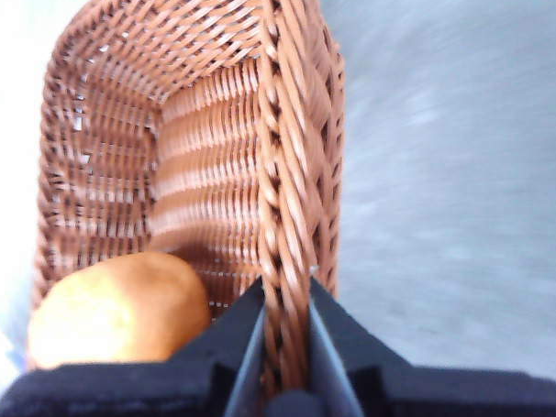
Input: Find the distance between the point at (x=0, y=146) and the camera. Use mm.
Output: Roughly 569 millimetres from the viewpoint.
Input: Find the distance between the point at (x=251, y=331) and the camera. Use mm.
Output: Roughly 94 millimetres from the viewpoint.
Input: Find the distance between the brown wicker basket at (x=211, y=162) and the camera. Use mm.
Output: Roughly 241 millimetres from the viewpoint.
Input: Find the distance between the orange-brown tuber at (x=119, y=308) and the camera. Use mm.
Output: Roughly 178 millimetres from the viewpoint.
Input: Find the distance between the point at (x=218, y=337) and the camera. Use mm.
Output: Roughly 90 millimetres from the viewpoint.
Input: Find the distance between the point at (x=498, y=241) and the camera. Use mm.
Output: Roughly 280 millimetres from the viewpoint.
